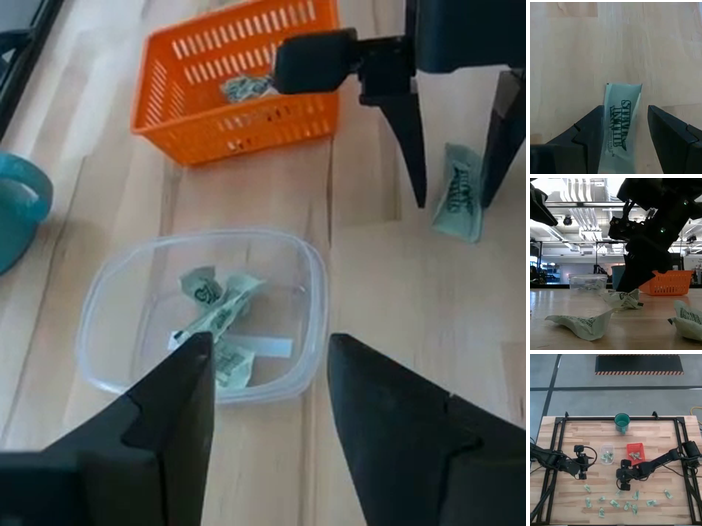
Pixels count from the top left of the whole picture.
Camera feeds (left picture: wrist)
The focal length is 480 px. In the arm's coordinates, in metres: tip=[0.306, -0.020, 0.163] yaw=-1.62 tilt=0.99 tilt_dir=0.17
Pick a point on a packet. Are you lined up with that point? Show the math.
Packet: pixel (458, 188)
Going straight down, the gripper lands at: (354, 487)
Offset right in the picture ≈ 0.088 m
Offset up in the picture ≈ 0.158 m
Picture right, in the arm's axes = (cos(yaw), sin(yaw)) = (cos(-1.62), sin(-1.62)) = (-0.049, -0.999)
Picture up, in the arm's axes = (-sin(yaw), cos(yaw)) = (0.999, -0.049)
Move = offset right × picture right + offset up × picture up = 0.088 × (-0.049, -0.999) + 0.158 × (0.999, -0.049) = (0.154, -0.096) m
New position = tip + move = (0.306, -0.020) + (0.154, -0.096) = (0.460, -0.116) m
Distance to move = √(0.154² + (-0.096)²) = 0.181 m
Lined up (within 0.02 m)? 0.181 ≥ 0.02, so no
